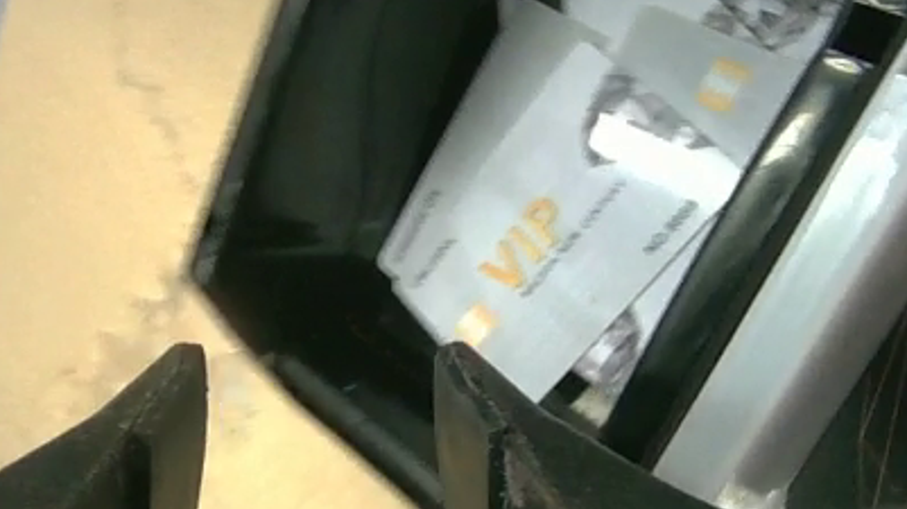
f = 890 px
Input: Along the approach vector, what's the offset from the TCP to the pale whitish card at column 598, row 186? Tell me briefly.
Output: Approx. 72 millimetres.
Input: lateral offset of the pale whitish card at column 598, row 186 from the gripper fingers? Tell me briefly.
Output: Just about 69 millimetres to the right.
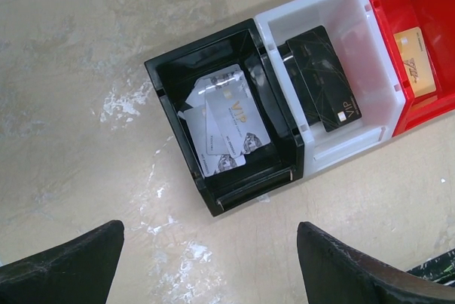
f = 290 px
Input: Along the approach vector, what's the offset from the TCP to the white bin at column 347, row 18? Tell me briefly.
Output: Approx. 273 millimetres.
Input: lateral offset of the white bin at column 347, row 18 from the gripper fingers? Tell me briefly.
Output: Just about 147 millimetres to the right.
